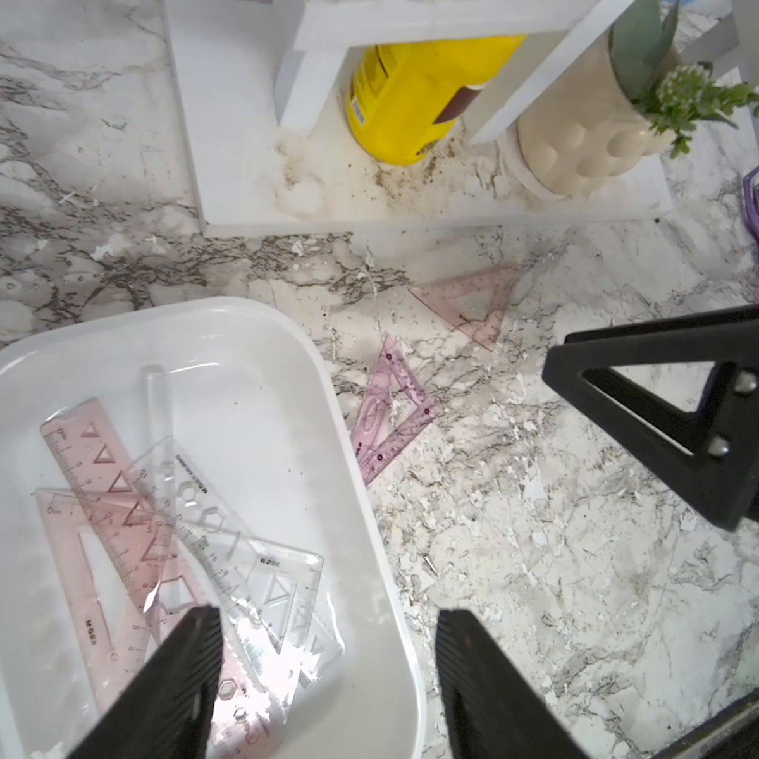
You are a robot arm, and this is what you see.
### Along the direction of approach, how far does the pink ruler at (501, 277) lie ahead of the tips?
around 294 mm

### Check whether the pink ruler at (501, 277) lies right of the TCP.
yes

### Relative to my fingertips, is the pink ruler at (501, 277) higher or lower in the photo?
higher

